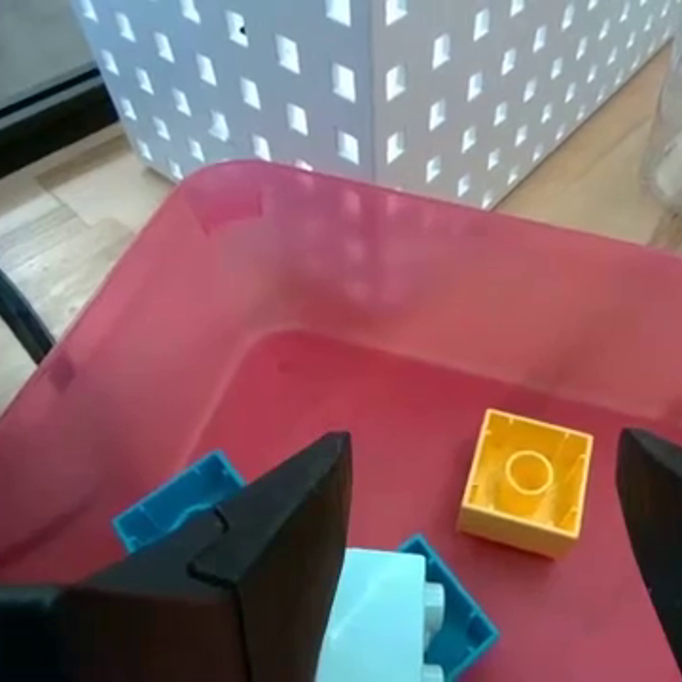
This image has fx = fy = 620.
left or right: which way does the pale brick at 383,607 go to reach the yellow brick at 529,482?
Right
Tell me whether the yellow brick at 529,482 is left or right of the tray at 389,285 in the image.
Right
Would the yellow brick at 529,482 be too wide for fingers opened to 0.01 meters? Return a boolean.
True
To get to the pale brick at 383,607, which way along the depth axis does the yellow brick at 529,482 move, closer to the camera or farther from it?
Closer
